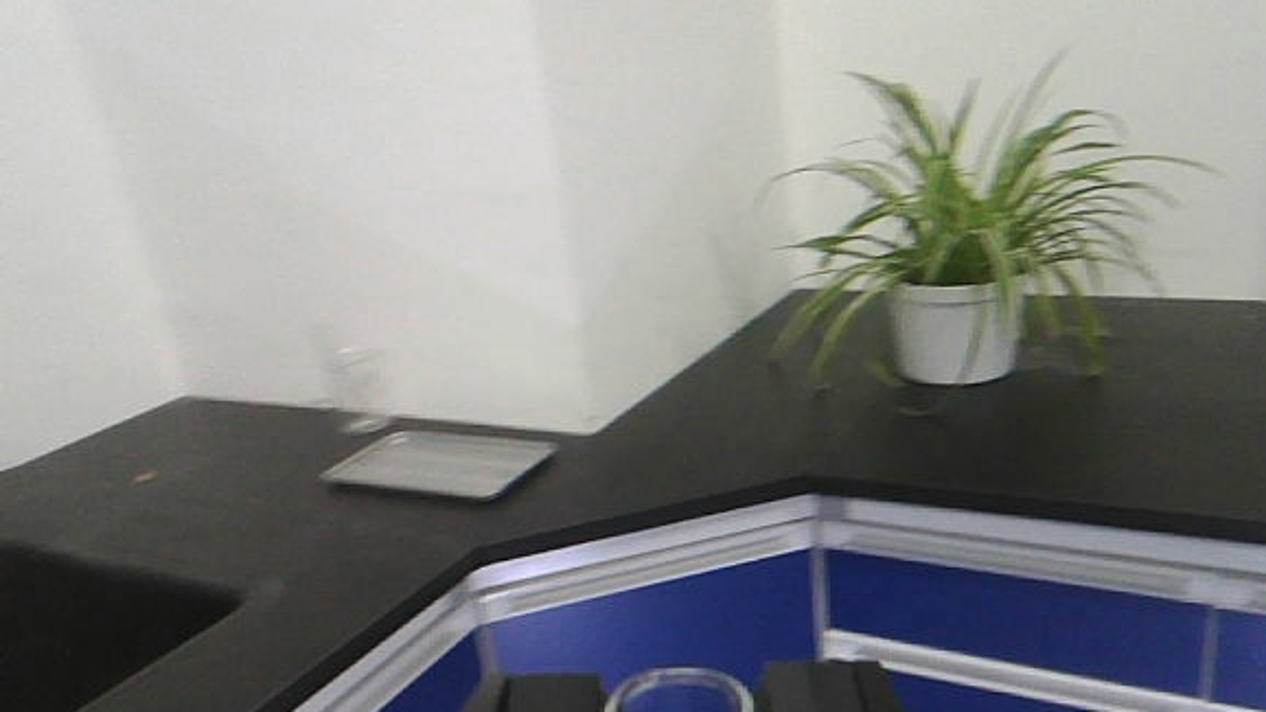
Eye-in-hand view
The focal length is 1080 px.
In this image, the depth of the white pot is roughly 1.3m.
